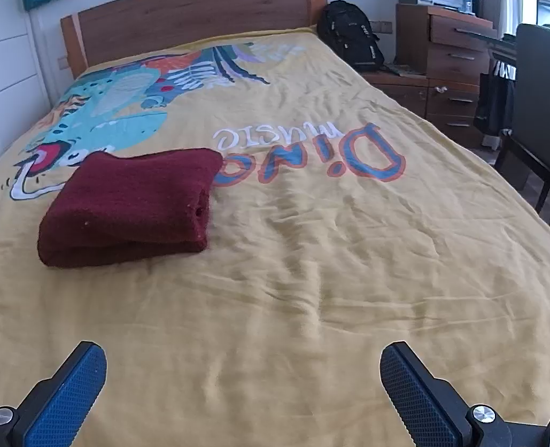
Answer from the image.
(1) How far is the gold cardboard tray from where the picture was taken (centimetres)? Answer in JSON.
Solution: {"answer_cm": null}
(2) Locate the bedspread and estimate the distance from the camera (centimetres). Answer in JSON.
Solution: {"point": [306, 283], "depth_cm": 38.3}
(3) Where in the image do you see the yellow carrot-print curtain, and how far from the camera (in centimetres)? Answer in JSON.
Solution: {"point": null, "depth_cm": null}
(4) Which of the black backpack and the surface at (96, 326) is at the front, depth-wise? Answer in JSON.
Solution: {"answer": "surface at (96, 326)"}
(5) depth from camera for the surface at (405, 234)
(Unit: centimetres) Answer in JSON.
Solution: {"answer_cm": 44.0}
